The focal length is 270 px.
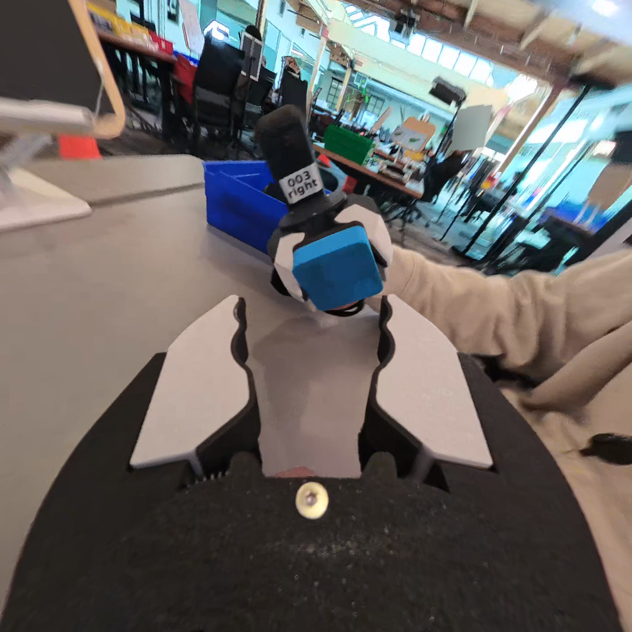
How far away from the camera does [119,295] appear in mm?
304

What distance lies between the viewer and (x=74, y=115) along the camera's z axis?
30.9 centimetres

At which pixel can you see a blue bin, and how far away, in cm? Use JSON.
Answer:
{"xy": [239, 201], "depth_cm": 44.7}

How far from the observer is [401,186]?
1603 mm

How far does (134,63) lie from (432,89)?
14.258 ft

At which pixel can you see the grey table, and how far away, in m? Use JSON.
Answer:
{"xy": [102, 273], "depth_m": 0.321}

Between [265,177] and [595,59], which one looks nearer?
[265,177]

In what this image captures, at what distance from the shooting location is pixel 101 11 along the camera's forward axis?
210.5 centimetres

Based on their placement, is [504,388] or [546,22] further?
[546,22]

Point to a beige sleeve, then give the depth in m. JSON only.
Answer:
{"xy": [496, 307], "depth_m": 0.387}

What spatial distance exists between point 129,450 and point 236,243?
466 mm

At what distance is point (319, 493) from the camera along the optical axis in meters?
0.05

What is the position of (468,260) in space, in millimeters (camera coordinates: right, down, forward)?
(2050, -747, 3571)

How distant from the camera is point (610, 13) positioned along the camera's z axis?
2.60 meters

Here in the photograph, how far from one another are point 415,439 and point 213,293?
1.126 ft

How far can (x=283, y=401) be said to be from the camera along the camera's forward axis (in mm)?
271

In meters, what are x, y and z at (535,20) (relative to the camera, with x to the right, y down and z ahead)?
(3.473, -4.669, 4.191)

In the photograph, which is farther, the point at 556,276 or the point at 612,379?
the point at 556,276

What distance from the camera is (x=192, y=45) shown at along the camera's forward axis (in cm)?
310.7

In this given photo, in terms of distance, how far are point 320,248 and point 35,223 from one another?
42.3cm
